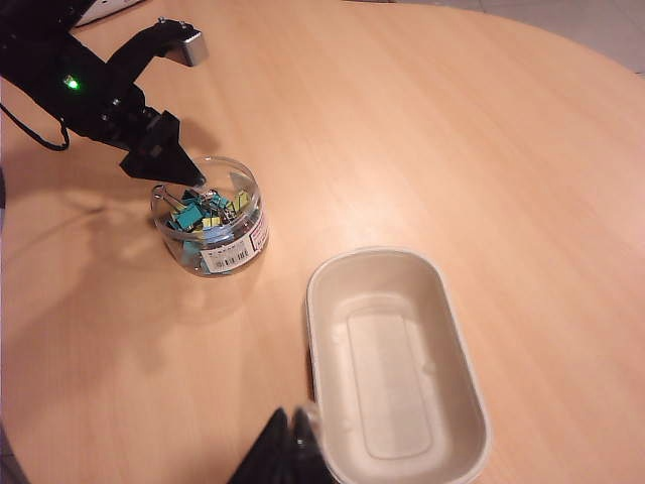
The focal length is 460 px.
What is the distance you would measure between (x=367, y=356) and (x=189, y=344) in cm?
15.5

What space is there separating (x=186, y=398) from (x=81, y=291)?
160mm

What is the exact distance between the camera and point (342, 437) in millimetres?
350

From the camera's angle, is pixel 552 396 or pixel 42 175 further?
pixel 42 175

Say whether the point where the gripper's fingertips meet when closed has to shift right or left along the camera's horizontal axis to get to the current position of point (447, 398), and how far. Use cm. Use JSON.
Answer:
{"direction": "right", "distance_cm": 10.3}

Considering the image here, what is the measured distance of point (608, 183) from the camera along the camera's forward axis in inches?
19.56

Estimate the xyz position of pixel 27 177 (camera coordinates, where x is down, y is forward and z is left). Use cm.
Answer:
(-7.3, 53.9, 35.2)

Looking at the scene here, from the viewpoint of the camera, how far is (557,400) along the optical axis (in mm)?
360

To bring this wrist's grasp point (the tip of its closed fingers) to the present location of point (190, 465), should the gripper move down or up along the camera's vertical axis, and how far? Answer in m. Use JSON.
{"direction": "down", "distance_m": 0.131}

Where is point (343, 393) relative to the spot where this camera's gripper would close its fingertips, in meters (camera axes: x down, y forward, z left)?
(0.087, 0.275, -0.021)

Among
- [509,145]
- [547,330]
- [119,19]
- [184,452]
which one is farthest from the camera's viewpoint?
[119,19]

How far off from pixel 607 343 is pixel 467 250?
14.0 centimetres

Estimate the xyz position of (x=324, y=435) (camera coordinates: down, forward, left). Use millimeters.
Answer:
(142, 335, 3)

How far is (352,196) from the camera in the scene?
50.2 centimetres

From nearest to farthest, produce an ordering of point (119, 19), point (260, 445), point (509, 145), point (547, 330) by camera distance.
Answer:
point (260, 445), point (547, 330), point (509, 145), point (119, 19)

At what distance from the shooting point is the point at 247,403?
36.8 cm

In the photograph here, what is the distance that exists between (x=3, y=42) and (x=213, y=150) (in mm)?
262

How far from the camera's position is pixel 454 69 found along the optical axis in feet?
2.09

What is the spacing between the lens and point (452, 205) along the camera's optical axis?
488mm

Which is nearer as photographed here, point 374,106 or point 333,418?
point 333,418

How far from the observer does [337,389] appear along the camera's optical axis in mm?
373

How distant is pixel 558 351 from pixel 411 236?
16.5cm

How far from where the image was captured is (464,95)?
60.0cm

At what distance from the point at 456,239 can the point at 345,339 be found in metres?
0.15

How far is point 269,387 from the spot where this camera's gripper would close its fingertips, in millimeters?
294

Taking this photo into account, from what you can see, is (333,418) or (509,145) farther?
(509,145)

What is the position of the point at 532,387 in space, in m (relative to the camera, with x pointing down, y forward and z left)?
(0.117, 0.367, -0.163)
